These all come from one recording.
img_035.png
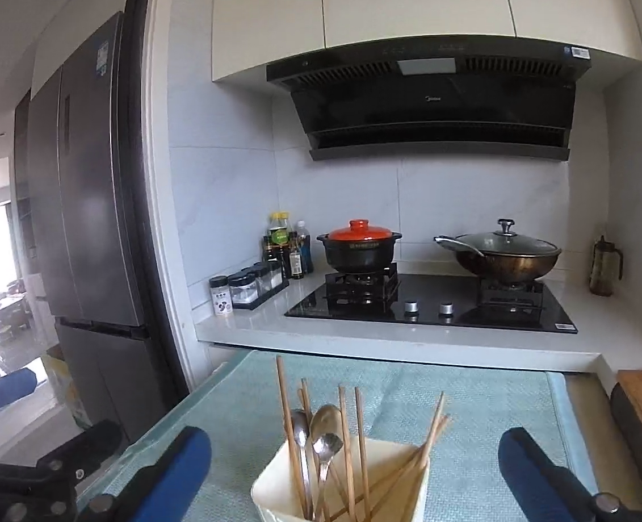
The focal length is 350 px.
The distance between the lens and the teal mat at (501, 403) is 54.1 cm.
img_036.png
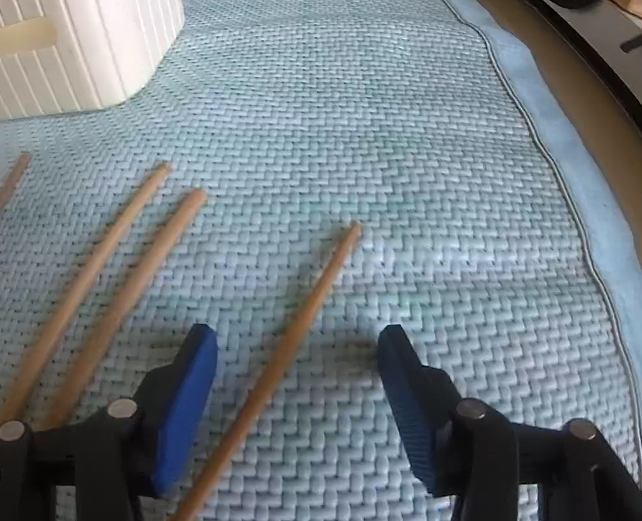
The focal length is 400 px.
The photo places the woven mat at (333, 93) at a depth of 20.4 cm.
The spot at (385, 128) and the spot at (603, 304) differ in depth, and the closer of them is the spot at (603, 304).
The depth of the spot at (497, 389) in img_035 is 58.2 cm.
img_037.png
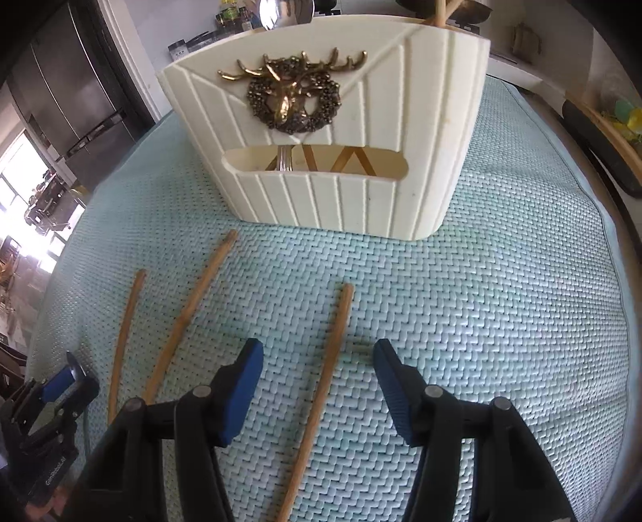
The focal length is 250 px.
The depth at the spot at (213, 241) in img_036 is 14.9 cm.
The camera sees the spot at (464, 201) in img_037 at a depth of 16.3 cm.
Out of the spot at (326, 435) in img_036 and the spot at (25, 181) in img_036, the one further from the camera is the spot at (25, 181) in img_036.
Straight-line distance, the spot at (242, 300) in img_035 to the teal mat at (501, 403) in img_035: 76.3 cm.
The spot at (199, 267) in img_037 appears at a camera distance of 17.1 cm.
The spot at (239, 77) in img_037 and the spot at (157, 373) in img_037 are 17.7 cm apart.
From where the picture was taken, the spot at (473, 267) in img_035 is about 85.9 cm away.
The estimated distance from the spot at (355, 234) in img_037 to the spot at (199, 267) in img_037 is 11.7 cm.
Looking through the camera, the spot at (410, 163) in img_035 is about 119.9 cm away.
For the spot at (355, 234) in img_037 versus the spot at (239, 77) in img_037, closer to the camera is the spot at (239, 77) in img_037.
